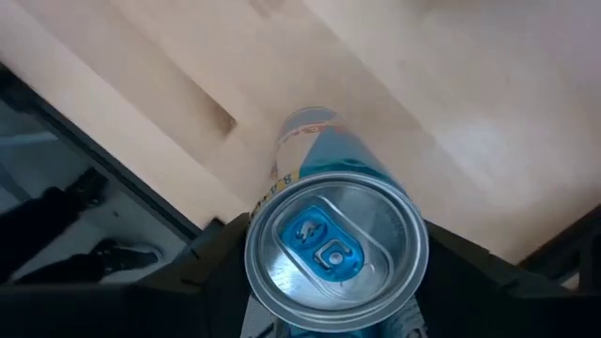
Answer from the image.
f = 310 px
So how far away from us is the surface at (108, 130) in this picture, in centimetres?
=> about 23.8 cm
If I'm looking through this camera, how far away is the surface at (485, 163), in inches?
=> about 9.2 in
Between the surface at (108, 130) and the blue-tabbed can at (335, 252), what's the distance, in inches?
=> about 9.0 in
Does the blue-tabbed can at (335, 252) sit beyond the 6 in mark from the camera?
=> no
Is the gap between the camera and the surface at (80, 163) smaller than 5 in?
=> no
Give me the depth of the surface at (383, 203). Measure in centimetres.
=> about 8.2 cm
